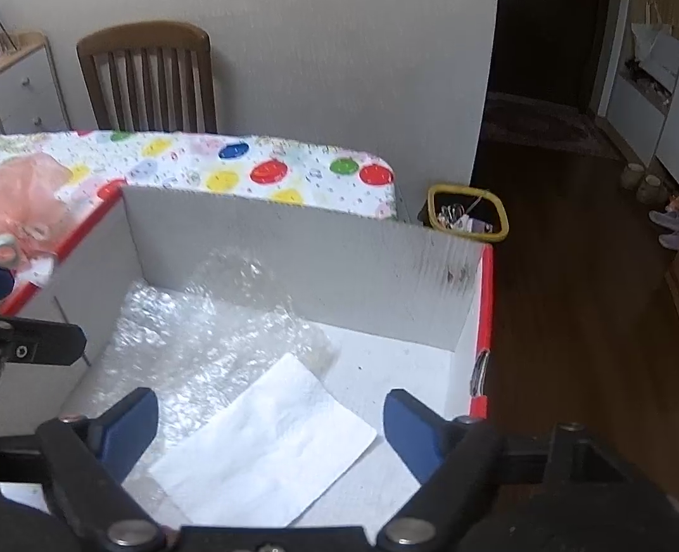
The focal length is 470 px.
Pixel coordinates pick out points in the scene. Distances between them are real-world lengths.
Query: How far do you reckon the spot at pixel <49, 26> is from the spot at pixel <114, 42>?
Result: 256 millimetres
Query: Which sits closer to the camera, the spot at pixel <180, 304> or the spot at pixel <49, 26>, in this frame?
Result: the spot at pixel <180, 304>
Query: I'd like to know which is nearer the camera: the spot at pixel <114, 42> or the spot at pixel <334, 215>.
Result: the spot at pixel <334, 215>
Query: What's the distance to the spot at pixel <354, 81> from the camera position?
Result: 1206 millimetres
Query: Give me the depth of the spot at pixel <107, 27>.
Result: 1099 millimetres
